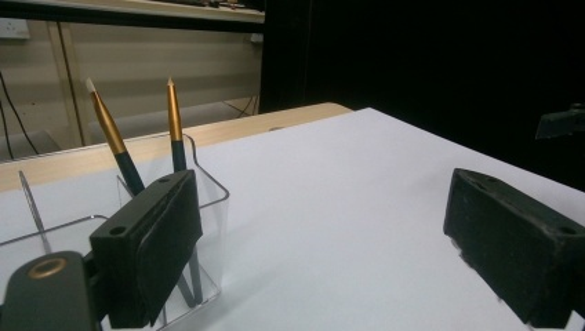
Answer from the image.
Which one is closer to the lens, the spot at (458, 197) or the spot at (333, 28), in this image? The spot at (458, 197)
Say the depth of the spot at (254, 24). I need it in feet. 4.1 ft
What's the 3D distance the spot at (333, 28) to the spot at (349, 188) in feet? 4.3 ft
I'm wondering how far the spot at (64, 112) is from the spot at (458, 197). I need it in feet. 5.0 ft
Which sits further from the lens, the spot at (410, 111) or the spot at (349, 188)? The spot at (410, 111)
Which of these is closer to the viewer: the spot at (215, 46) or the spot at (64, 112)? The spot at (64, 112)
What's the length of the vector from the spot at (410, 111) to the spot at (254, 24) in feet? 2.5 ft
